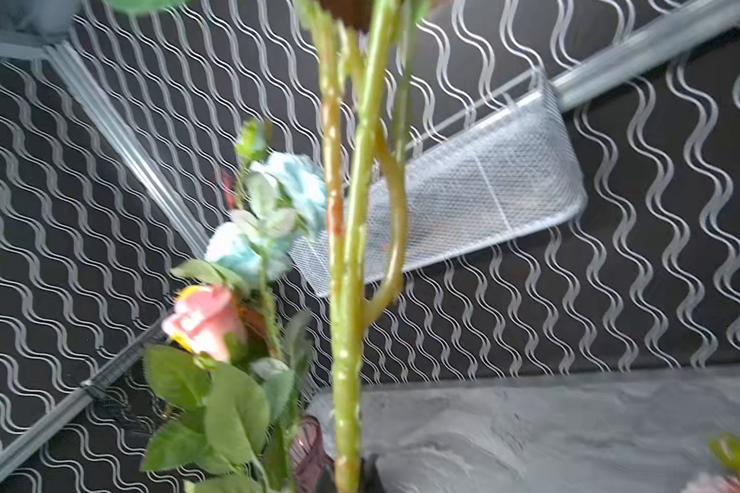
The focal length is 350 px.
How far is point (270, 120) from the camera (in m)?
0.619
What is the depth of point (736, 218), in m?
0.396
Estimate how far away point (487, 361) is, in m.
0.668
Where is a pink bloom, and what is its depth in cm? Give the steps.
Pixel: (200, 324)
Edge pixels: (176, 301), (246, 340)
Apparent size = √((246 - 176)² + (340 - 301)²) = 80 px
Real size ≈ 5.3 cm
Depth = focal length × real size / apparent size = 350 × 5.3 / 80 = 23.2 cm
